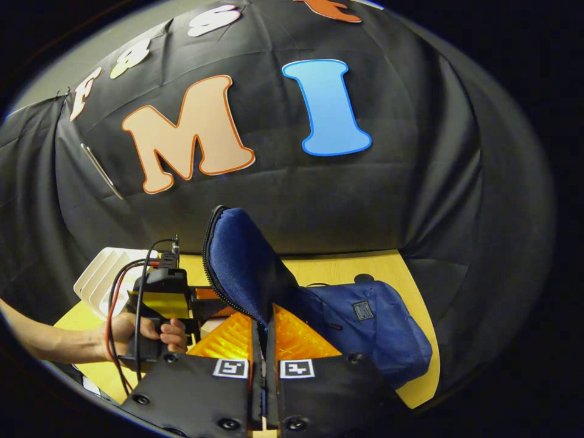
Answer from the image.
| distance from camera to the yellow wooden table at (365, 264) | 51.4 centimetres |
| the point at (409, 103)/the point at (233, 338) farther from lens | the point at (409, 103) |
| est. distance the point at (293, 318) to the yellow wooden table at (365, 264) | 45.9 centimetres |
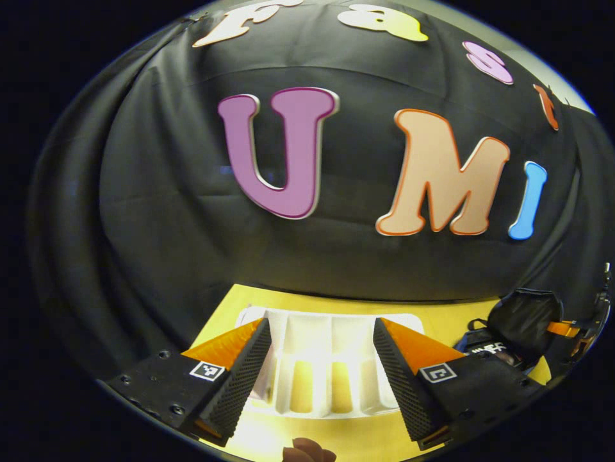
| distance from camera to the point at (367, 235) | 45.9 centimetres |
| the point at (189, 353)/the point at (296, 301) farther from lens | the point at (296, 301) |
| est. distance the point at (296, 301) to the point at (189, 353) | 58.1 centimetres |
